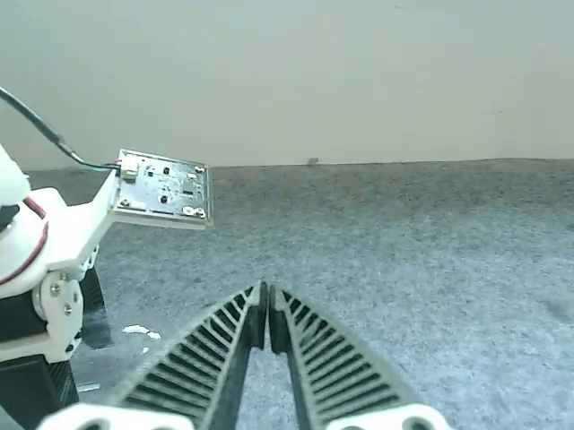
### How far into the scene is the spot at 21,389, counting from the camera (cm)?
16.6 centimetres

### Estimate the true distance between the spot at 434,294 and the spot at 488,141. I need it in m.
0.228 metres

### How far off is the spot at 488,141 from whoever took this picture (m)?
0.427 metres

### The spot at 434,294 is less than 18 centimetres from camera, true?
no

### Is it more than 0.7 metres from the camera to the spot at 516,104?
no

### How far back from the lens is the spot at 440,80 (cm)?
39.3 centimetres

